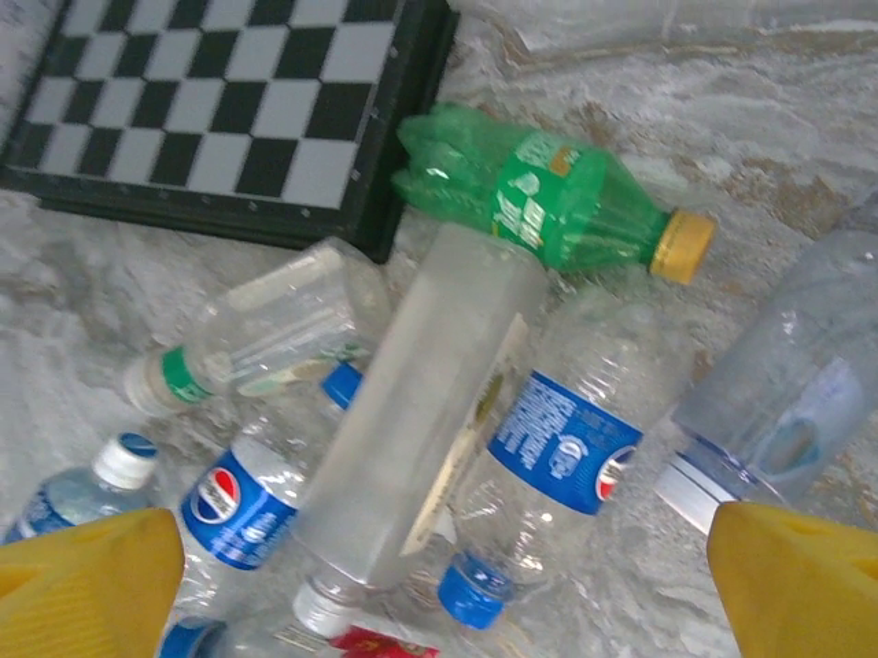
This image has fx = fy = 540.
Left of the end effector or right of it, where's the white cap at (126, 462)?
Answer:
left
Left of the end effector or right of it, where's the green label at (179, 377)?
Answer:
left
Left of the end effector or right of it, where's the green bottle?
Answer:
right
From the fingertips, how far forward (along the gripper axis) is the green label at (179, 377)? [inches] Digits only.
Answer:
7.8
Compute the distance along the gripper's forward axis from the finger tips to the green bottle. [inches] Digits only.
Answer:
6.7
